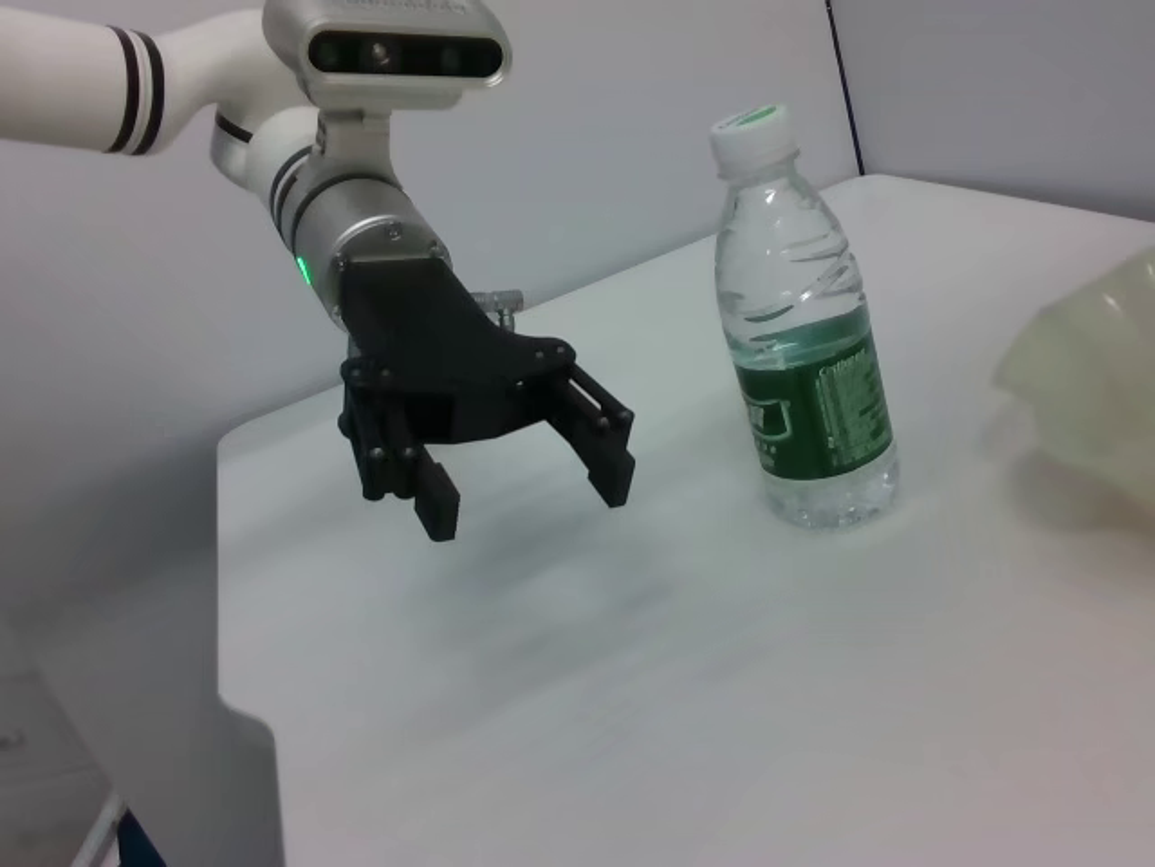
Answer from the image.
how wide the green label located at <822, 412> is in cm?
Approximately 5.6 cm

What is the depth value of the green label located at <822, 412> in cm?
Approximately 45.3 cm

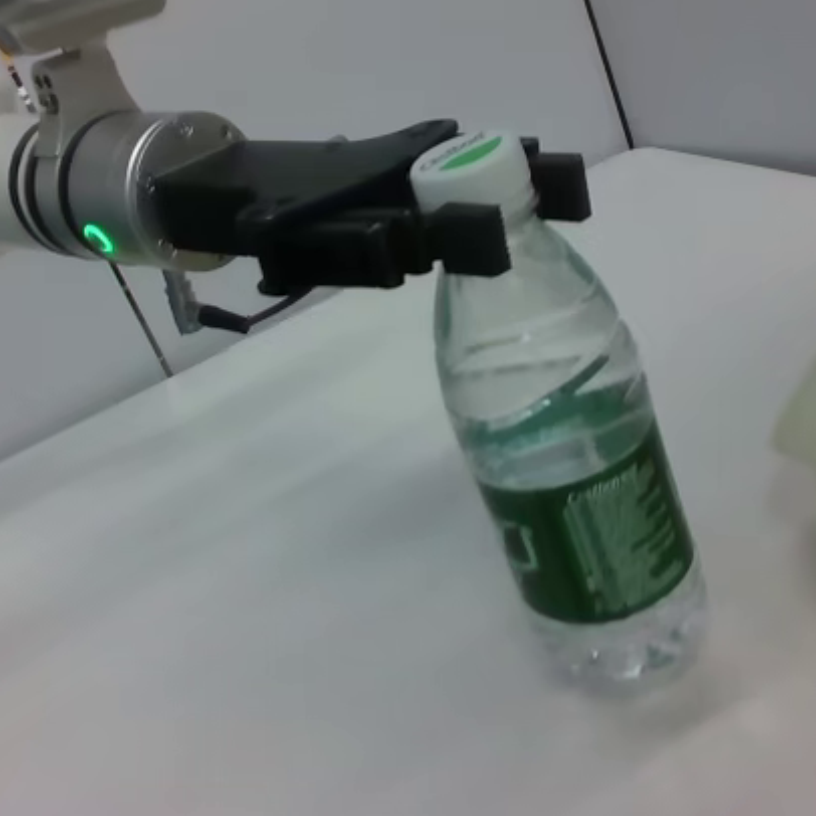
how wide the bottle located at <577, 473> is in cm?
Approximately 6.0 cm

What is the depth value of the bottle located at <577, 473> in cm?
Approximately 36.4 cm

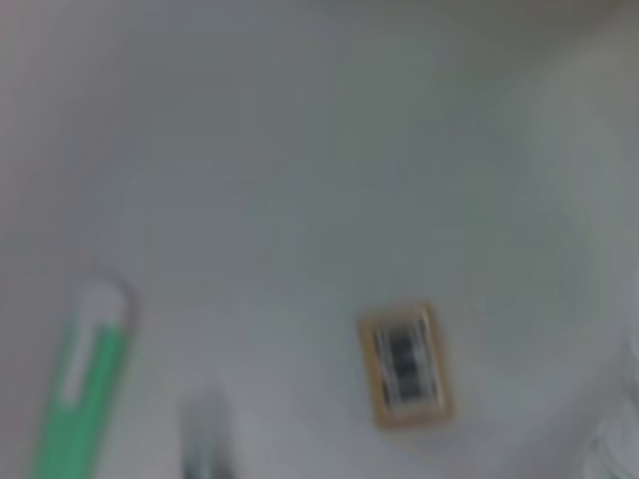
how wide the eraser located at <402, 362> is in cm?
Approximately 2.3 cm

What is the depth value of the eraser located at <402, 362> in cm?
Approximately 27.0 cm

